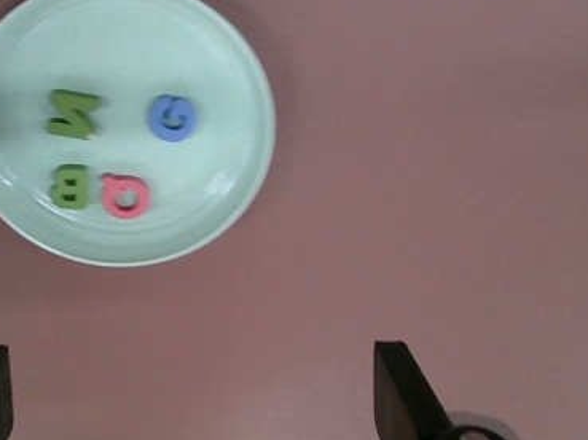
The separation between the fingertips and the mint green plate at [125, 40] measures 262 mm.
